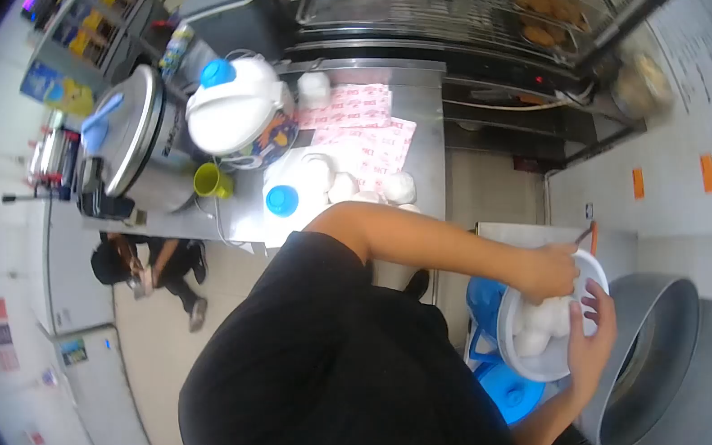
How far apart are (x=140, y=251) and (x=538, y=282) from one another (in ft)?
6.347

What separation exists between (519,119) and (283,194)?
131.8 centimetres

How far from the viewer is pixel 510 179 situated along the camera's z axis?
1524 millimetres

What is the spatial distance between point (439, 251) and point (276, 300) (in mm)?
198

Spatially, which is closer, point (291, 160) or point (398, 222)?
point (398, 222)

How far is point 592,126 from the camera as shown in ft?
3.415

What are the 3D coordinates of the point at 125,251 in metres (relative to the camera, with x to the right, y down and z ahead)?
(-1.131, 0.130, 0.998)

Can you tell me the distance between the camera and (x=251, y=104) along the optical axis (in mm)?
538

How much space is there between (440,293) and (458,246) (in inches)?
47.84

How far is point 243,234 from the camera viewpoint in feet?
2.534

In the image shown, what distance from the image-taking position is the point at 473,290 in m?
0.662

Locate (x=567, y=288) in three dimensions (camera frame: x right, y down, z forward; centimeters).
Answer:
(31.7, 9.9, 32.0)

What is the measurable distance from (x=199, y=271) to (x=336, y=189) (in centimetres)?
154.8

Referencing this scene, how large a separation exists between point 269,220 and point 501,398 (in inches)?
32.88

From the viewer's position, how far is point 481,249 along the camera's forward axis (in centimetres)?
31.8

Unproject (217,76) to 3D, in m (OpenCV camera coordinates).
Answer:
(-0.324, -0.338, 0.520)

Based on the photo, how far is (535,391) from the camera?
56.7cm

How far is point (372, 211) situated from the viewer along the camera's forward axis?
32.3 centimetres

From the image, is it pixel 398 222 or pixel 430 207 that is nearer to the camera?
pixel 398 222

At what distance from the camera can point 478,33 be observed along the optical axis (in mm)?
610
